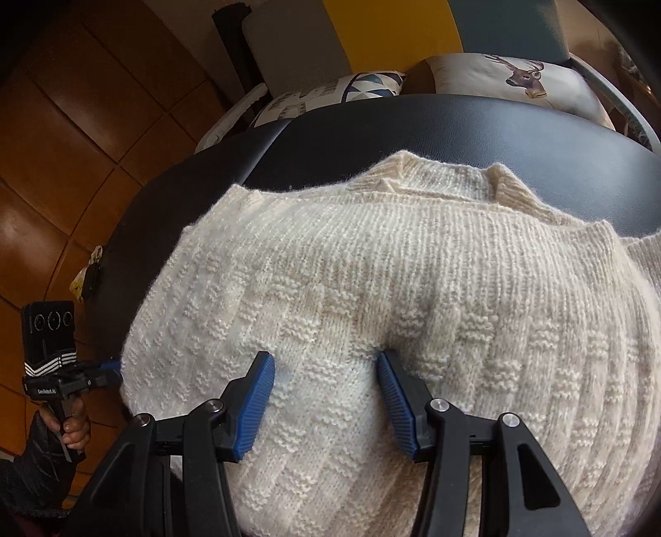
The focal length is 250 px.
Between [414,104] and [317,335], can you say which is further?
[414,104]

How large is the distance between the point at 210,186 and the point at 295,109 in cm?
45.3

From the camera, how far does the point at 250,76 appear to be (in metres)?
0.798

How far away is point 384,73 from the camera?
0.556 m

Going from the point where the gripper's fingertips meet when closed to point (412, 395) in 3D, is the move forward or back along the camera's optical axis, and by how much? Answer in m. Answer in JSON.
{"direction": "back", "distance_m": 0.048}

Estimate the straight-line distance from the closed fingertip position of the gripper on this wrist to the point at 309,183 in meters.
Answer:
0.202

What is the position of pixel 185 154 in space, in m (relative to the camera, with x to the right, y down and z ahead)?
(-0.759, -0.736, 1.091)

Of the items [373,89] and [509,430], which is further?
[373,89]

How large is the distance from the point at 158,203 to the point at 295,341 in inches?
23.40

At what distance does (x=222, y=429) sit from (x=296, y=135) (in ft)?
1.279

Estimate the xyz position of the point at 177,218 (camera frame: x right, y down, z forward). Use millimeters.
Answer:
(-265, -127, 387)

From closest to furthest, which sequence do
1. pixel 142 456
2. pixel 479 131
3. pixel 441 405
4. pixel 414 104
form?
pixel 142 456, pixel 441 405, pixel 479 131, pixel 414 104

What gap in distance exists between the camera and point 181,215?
1.261 ft

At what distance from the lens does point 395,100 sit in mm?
288

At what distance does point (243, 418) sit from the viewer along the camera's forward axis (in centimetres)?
7.3

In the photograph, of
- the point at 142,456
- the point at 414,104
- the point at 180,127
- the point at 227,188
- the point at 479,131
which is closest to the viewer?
the point at 142,456

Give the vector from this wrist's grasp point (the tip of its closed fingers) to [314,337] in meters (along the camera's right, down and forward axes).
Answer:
(-0.007, -0.014, -0.008)

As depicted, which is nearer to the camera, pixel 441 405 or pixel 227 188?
pixel 441 405

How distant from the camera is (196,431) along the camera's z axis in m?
0.061

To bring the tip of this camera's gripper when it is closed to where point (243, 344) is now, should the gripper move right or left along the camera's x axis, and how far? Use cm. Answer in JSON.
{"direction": "left", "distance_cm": 4.4}

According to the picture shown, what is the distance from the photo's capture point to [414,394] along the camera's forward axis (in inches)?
3.21

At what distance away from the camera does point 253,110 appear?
31.52 inches

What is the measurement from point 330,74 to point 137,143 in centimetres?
94.3

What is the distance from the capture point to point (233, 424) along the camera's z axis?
68 millimetres

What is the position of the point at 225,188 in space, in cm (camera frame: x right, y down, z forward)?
(-15.4, -15.6, 34.9)

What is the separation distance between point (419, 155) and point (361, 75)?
0.632 metres

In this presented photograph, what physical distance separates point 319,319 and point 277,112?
0.805 m
